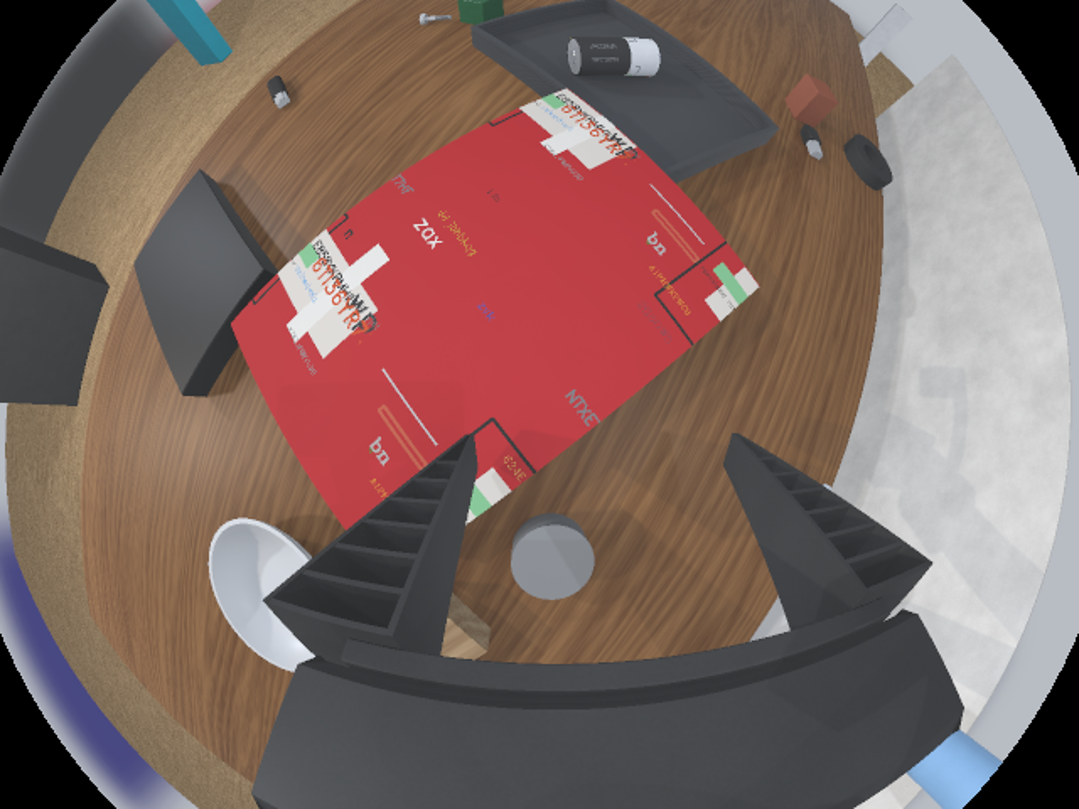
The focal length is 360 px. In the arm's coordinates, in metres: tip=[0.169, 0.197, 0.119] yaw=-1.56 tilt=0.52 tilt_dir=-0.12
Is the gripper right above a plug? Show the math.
Plug: pixel (811, 140)
Going straight down, the gripper lands at: (588, 443)
Gap right in the picture ≈ 0.210 m
Gap up in the picture ≈ 0.250 m
Picture right, in the arm's axes = (cos(yaw), sin(yaw)) = (cos(-1.56), sin(-1.56)) = (0.011, -1.000)
Picture up, in the arm's axes = (-sin(yaw), cos(yaw)) = (1.000, 0.011)
Move = gap right × picture right + gap up × picture up = 0.210 × (0.011, -1.000) + 0.250 × (1.000, 0.011) = (0.252, -0.207) m
New position = tip + move = (0.169, 0.197) + (0.252, -0.207) = (0.421, -0.010) m
Distance to move = √(0.252² + (-0.207)²) = 0.326 m
Lined up (within 0.02 m)? 0.326 ≥ 0.02, so no
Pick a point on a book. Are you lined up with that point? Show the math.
Book: pixel (486, 307)
Going straight down, the gripper lands at: (588, 443)
Gap right in the picture ≈ -0.050 m
Gap up in the picture ≈ 0.062 m
Picture right, in the arm's axes = (cos(yaw), sin(yaw)) = (cos(-1.56), sin(-1.56)) = (0.011, -1.000)
Picture up, in the arm's axes = (-sin(yaw), cos(yaw)) = (1.000, 0.011)
Move = gap right × picture right + gap up × picture up = -0.050 × (0.011, -1.000) + 0.062 × (1.000, 0.011) = (0.061, 0.051) m
New position = tip + move = (0.169, 0.197) + (0.061, 0.051) = (0.230, 0.248) m
Distance to move = √(0.061² + 0.051²) = 0.080 m
Lined up (within 0.02 m)? 0.080 ≥ 0.02, so no
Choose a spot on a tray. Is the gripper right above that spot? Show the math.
Tray: pixel (634, 103)
Going straight down, the gripper lands at: (588, 443)
Gap right in the picture ≈ 0.042 m
Gap up in the picture ≈ 0.236 m
Picture right, in the arm's axes = (cos(yaw), sin(yaw)) = (cos(-1.56), sin(-1.56)) = (0.011, -1.000)
Picture up, in the arm's axes = (-sin(yaw), cos(yaw)) = (1.000, 0.011)
Move = gap right × picture right + gap up × picture up = 0.042 × (0.011, -1.000) + 0.236 × (1.000, 0.011) = (0.236, -0.039) m
New position = tip + move = (0.169, 0.197) + (0.236, -0.039) = (0.405, 0.158) m
Distance to move = √(0.236² + (-0.039)²) = 0.239 m
Lined up (within 0.02 m)? 0.239 ≥ 0.02, so no
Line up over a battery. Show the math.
Battery: pixel (612, 56)
Going straight down, the gripper lands at: (588, 443)
Gap right in the picture ≈ 0.023 m
Gap up in the picture ≈ 0.260 m
Picture right, in the arm's axes = (cos(yaw), sin(yaw)) = (cos(-1.56), sin(-1.56)) = (0.011, -1.000)
Picture up, in the arm's axes = (-sin(yaw), cos(yaw)) = (1.000, 0.011)
Move = gap right × picture right + gap up × picture up = 0.023 × (0.011, -1.000) + 0.260 × (1.000, 0.011) = (0.260, -0.020) m
New position = tip + move = (0.169, 0.197) + (0.260, -0.020) = (0.429, 0.177) m
Distance to move = √(0.260² + (-0.020)²) = 0.261 m
Lined up already (within 0.02 m)? 0.261 ≥ 0.02, so no
